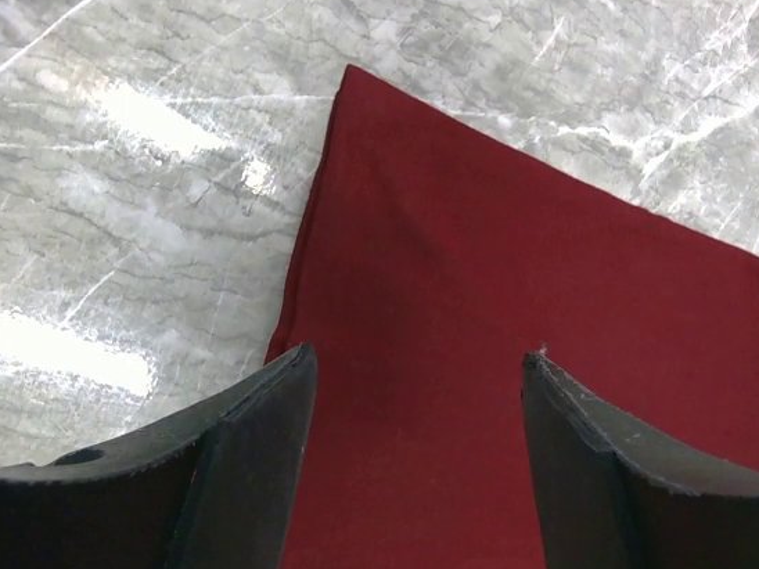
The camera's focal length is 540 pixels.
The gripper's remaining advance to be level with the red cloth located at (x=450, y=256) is 10.9 centimeters.
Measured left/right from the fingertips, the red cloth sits 1.1 centimeters right.
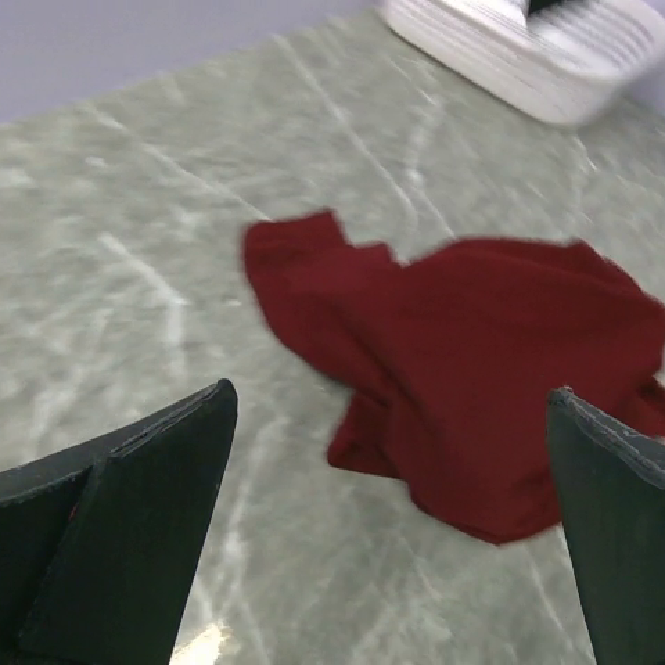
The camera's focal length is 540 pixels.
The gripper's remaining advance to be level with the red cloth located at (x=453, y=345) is 12.9 centimeters.
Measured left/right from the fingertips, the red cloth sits 3.1 centimeters right.
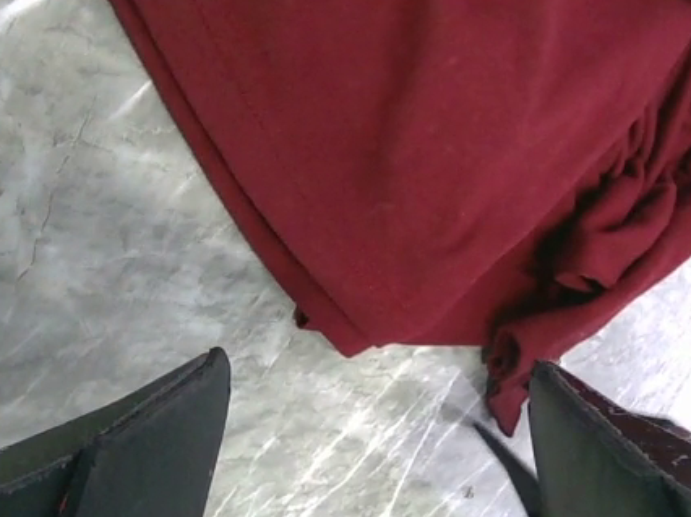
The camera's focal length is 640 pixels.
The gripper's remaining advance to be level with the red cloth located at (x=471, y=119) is 10.8 centimeters.
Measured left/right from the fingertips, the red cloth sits 2.9 centimeters right.
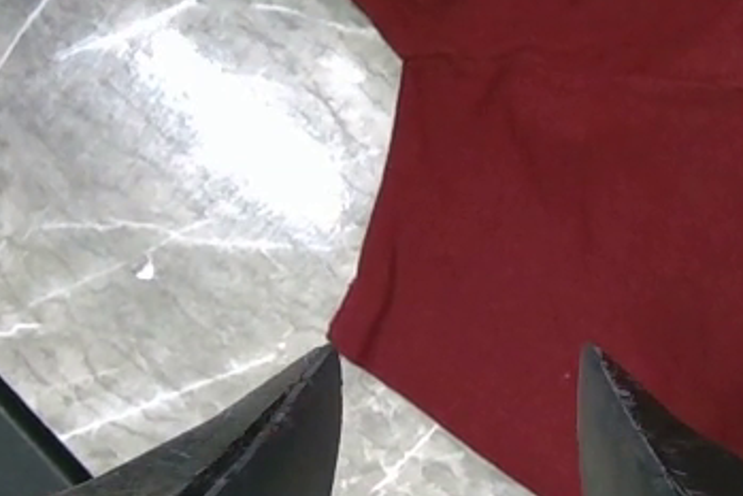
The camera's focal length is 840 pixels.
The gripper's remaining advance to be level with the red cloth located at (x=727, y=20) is 14.8 centimeters.
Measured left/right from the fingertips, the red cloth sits 8.1 centimeters right.
